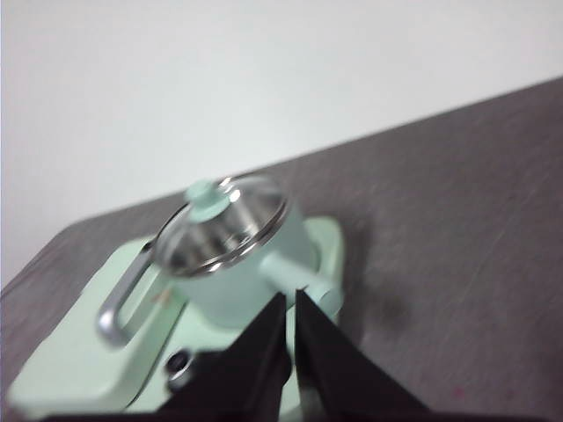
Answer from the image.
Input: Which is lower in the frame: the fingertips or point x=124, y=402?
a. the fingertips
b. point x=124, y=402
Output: b
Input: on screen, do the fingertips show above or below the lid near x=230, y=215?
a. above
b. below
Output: b
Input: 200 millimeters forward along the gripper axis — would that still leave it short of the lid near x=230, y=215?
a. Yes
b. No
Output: a
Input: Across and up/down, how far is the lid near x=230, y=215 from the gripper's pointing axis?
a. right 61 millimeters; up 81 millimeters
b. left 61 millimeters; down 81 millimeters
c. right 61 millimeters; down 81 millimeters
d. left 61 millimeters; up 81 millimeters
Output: b
